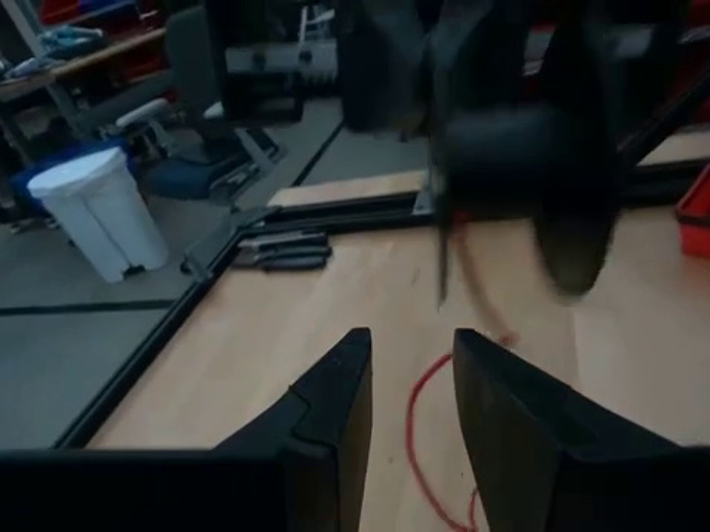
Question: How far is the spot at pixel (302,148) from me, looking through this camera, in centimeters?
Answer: Close to 346.8 centimeters.

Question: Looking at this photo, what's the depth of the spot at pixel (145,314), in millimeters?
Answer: Maybe 2209 millimeters.

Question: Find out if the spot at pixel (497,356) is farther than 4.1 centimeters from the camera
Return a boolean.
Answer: True

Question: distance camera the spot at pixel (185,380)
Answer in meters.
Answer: Depth: 0.537 meters.

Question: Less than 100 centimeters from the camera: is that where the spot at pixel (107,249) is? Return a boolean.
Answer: False

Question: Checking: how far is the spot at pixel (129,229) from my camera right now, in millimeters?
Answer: Estimated at 2437 millimeters.

